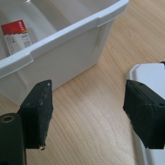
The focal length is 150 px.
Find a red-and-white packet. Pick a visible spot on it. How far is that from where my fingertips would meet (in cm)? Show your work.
Where the fingertips would meet: at (87, 91), depth ≈ 11.2 cm
Red-and-white packet: at (16, 36), depth ≈ 25.6 cm
Ahead = object depth - fingertip depth = 25.6 - 11.2 = 14.4 cm
Right of the fingertips ≈ -11.2 cm
Down from the fingertips ≈ -8.5 cm
Straight-line distance = sqrt(ahead^2 + right^2 + down^2) = sqrt(14.4^2 + (-11.2)^2 + (-8.5)^2) = 20.1 cm
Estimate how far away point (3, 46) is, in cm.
27.6
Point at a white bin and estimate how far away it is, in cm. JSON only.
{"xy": [44, 48], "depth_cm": 13.0}
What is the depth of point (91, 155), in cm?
20.7
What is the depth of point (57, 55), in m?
0.161
